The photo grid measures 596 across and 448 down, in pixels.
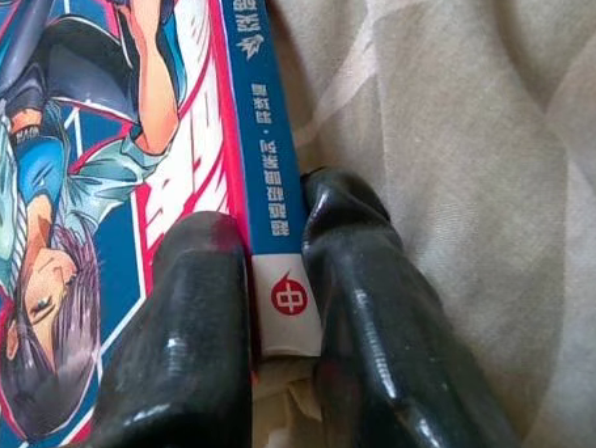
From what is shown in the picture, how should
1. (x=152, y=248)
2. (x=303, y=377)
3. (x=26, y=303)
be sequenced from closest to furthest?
1. (x=303, y=377)
2. (x=152, y=248)
3. (x=26, y=303)

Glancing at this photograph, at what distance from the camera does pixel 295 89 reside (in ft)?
0.364

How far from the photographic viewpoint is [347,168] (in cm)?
9.9

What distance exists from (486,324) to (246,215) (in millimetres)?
43

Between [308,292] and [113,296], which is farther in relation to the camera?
[113,296]

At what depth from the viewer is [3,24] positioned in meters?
0.205

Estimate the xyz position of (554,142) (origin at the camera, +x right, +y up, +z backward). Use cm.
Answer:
(4.1, 1.3, -8.6)

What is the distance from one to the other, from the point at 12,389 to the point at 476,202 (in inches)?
5.65

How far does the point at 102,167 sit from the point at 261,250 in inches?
3.25

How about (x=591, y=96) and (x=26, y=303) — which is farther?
(x=26, y=303)

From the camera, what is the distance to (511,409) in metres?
0.081

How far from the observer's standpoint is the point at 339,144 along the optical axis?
0.103m

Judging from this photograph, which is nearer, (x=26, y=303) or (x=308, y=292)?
(x=308, y=292)

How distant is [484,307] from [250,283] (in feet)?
0.122

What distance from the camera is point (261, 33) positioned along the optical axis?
0.114 m

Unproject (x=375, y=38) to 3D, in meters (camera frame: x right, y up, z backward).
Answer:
(0.015, 0.036, -0.103)

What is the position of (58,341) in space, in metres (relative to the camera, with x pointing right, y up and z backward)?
(-0.068, -0.033, -0.145)

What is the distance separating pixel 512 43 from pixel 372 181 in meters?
0.033

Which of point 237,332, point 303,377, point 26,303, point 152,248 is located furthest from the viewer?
point 26,303

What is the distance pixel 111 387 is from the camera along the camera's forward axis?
6.1 cm

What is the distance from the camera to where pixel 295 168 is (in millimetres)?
101

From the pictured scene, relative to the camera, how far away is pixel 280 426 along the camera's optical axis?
0.278ft
